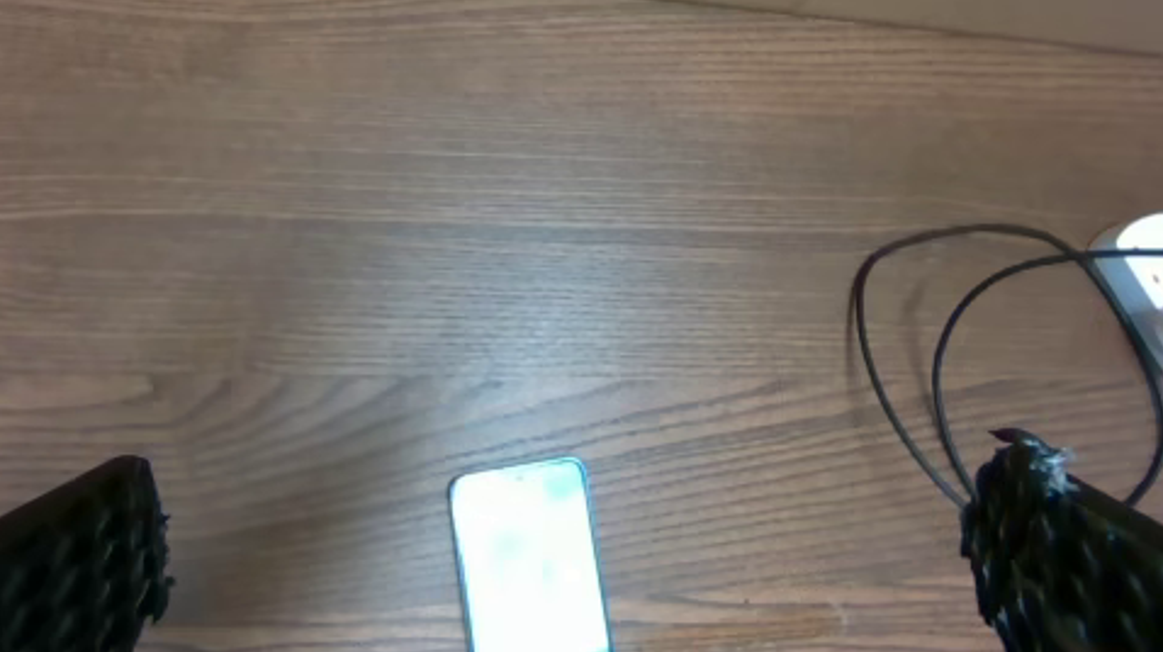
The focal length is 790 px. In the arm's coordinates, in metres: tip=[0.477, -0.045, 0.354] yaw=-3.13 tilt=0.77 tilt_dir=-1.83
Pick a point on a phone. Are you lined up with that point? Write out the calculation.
Phone: pixel (534, 599)
Where the gripper would land if it went straight down: (380, 455)
Error right in the image ≈ 0.084 m
Error up in the image ≈ -0.073 m
Image right, in the arm's axes = (cos(yaw), sin(yaw)) = (cos(-3.13), sin(-3.13)) = (-1.000, -0.012)
Image up, in the arm's axes = (-sin(yaw), cos(yaw)) = (0.012, -1.000)
Move = error right × image right + error up × image up = 0.084 × (-1.000, -0.012) + (-0.073) × (0.012, -1.000) = (-0.085, 0.072) m
Target = tip + move = (0.477, -0.045) + (-0.085, 0.072) = (0.392, 0.027) m
Distance to move = √((-0.085)² + 0.072²) = 0.111 m
Lined up (within 0.02 m)? 0.111 ≥ 0.02, so no
